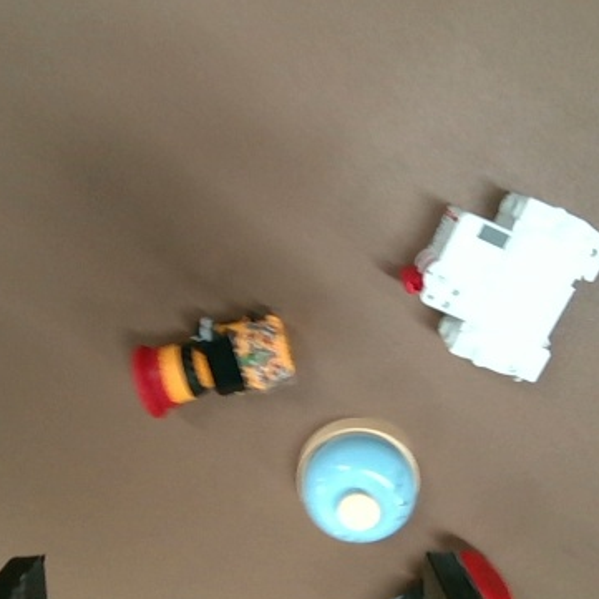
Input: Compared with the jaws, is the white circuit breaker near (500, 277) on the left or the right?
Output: Right, judging by the image.
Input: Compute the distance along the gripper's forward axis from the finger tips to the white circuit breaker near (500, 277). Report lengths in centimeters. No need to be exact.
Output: 13 centimeters forward.
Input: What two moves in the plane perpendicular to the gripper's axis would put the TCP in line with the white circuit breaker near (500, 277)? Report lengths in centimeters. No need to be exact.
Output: Go 11 centimeters right and 7 centimeters up.
